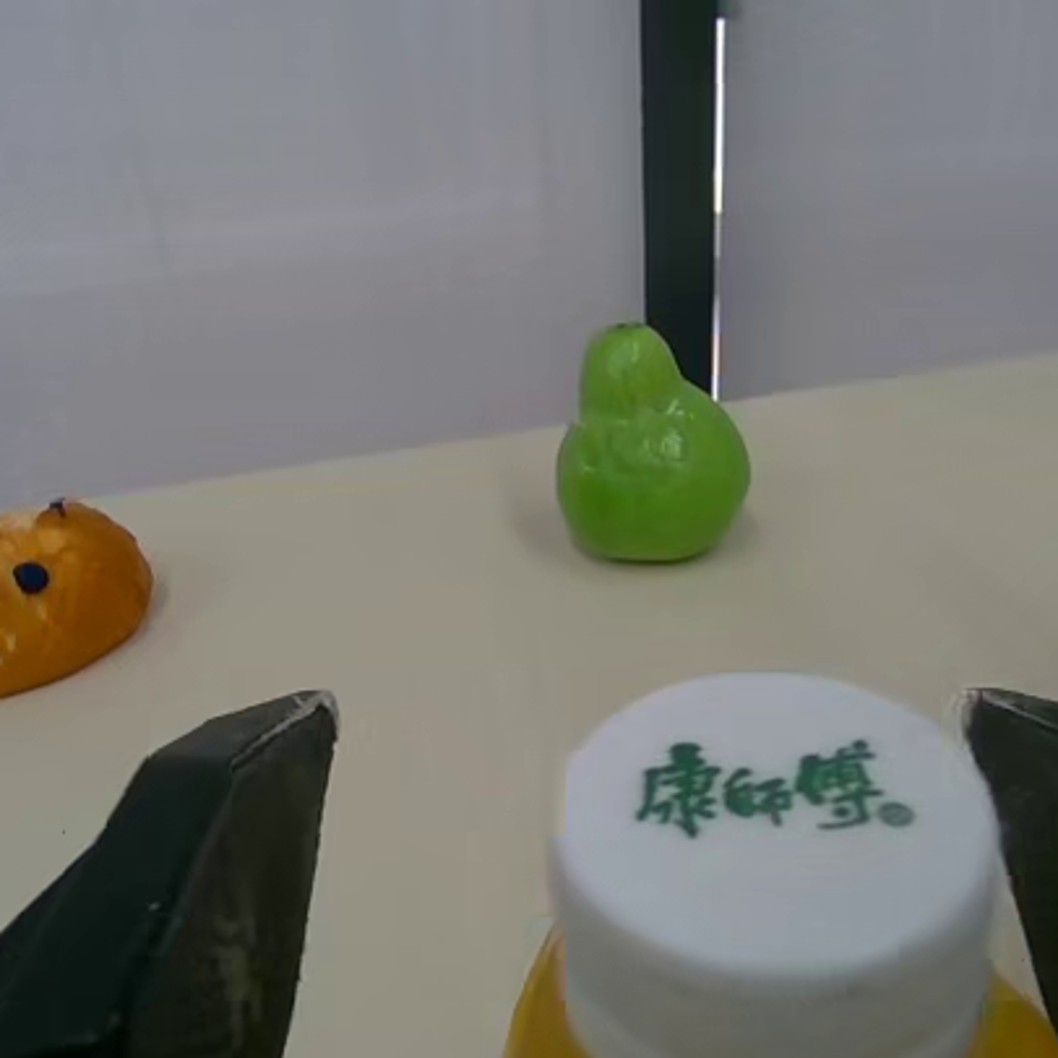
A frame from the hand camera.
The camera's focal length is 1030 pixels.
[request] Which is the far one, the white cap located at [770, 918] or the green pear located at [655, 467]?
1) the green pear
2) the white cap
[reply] 1
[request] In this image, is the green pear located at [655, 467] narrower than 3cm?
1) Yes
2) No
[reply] 2
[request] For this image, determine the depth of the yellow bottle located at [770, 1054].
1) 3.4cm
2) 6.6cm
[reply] 2
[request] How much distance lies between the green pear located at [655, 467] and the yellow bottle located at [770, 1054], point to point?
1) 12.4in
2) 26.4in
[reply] 1
